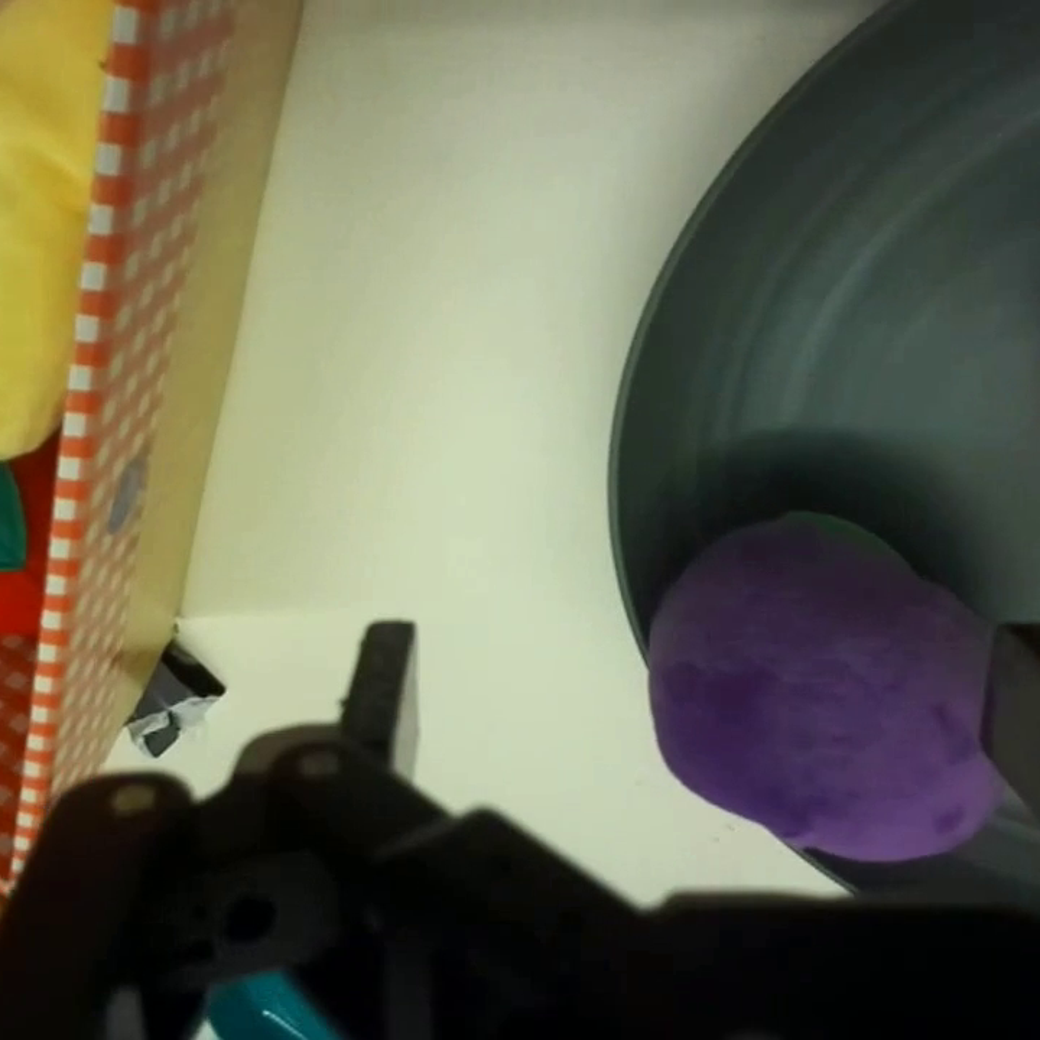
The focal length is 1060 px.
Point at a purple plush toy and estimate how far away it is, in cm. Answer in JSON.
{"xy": [818, 655], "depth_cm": 21.5}
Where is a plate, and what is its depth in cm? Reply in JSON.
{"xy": [1011, 142], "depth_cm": 20.4}
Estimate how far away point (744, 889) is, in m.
0.341
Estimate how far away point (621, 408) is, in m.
0.230
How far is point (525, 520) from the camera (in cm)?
29.8
